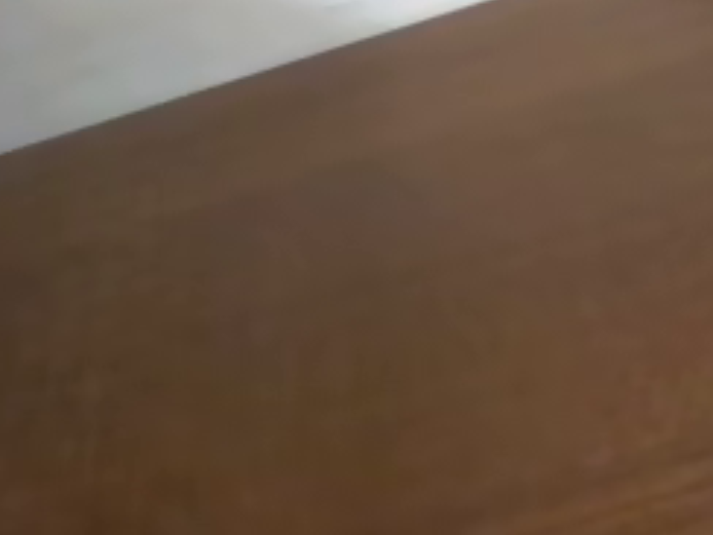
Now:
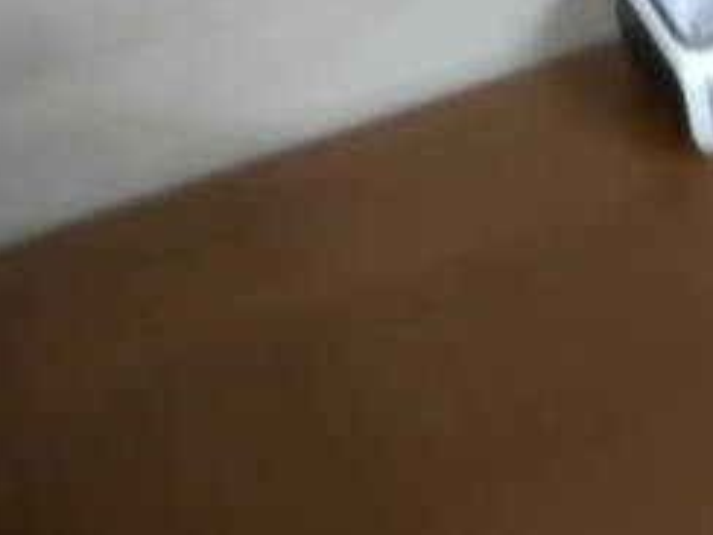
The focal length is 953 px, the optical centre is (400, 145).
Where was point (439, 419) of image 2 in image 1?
[513, 235]
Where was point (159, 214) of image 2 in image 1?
[242, 95]
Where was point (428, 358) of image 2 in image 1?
[506, 185]
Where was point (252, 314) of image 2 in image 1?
[321, 162]
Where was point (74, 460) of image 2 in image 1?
[114, 288]
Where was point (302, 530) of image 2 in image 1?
[342, 338]
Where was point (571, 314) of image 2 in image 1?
[677, 138]
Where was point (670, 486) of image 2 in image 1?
out of view
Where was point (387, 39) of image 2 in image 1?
out of view
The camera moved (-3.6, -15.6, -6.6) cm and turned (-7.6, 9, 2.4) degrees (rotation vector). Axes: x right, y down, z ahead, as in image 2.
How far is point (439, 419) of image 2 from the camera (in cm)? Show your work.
In image 1: (513, 235)
Lens distortion: small
Without the rotation = (513, 235) rotated by (7.6, -9, -2.4) degrees = (363, 106)
Disparity in y = 106 - 419 = -313 px
Pixels from centre = 106 - 145 = -39 px
Depth = (focal length * move down - pixels from centre * move ahead) / disparity = (953 * (-15.6) - (-39) * (-6.6)) / (-313) = (-14866.8 - 257.4) / (-313) = -15124.2 / (-313) = 48.3 cm
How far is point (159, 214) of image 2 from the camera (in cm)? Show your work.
In image 1: (242, 95)
Lens distortion: small
Without the rotation = (242, 95) rotated by (7.6, -9, -2.4) degrees = (74, -28)
Disparity in y = -28 - 214 = -242 px
Pixels from centre = -28 - 145 = -173 px
Depth = (focal length * move down - pixels from centre * move ahead) / disparity = (953 * (-15.6) - (-173) * (-6.6)) / (-242) = (-14866.8 - 1141.8) / (-242) = -16008.6 / (-242) = 66.2 cm
